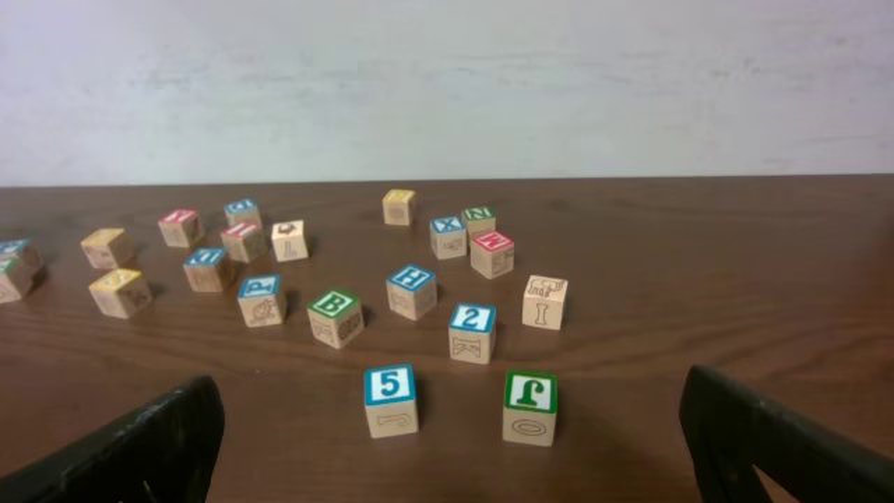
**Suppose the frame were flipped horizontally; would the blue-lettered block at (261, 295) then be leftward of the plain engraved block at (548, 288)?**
No

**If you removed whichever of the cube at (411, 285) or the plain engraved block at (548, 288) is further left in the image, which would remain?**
The plain engraved block

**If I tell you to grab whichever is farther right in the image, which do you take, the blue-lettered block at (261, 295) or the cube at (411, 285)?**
The cube

